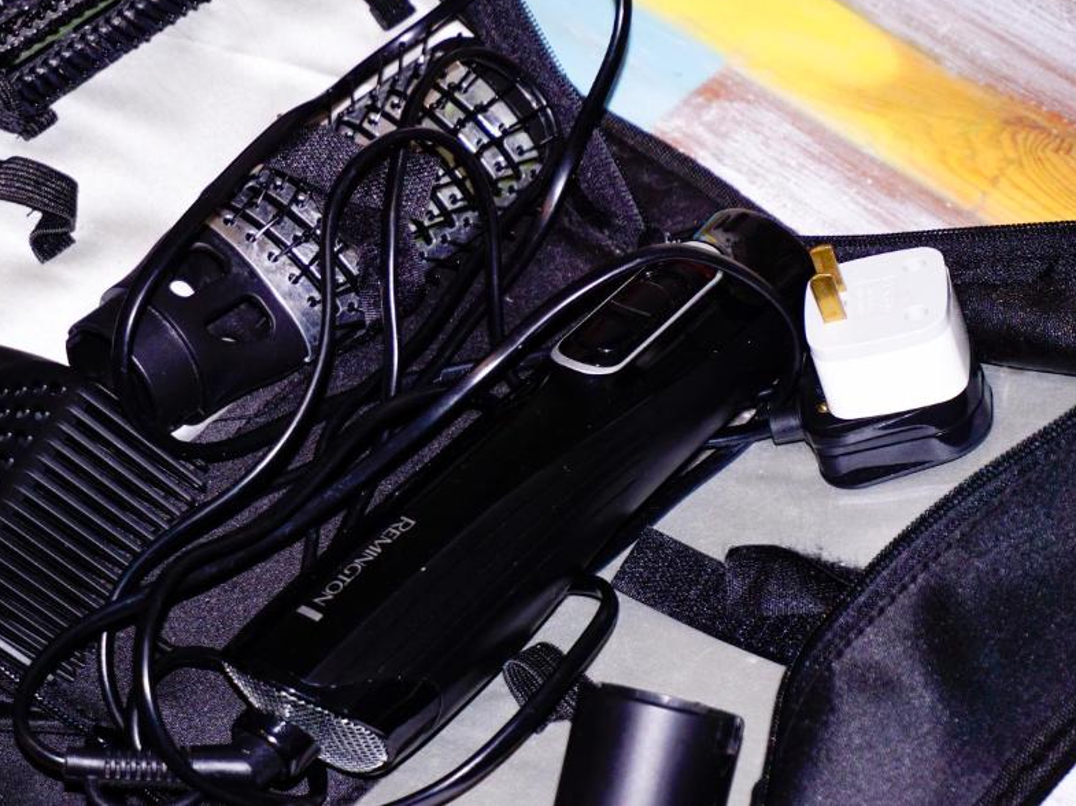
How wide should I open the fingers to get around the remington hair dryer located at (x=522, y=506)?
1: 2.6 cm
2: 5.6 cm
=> 2
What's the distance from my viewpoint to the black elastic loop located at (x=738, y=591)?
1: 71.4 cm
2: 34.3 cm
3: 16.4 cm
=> 1
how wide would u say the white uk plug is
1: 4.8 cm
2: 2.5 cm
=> 1
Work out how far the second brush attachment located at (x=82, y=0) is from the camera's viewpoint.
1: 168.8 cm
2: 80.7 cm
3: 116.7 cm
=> 2
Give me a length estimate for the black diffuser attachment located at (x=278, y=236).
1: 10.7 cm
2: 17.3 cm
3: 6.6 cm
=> 2
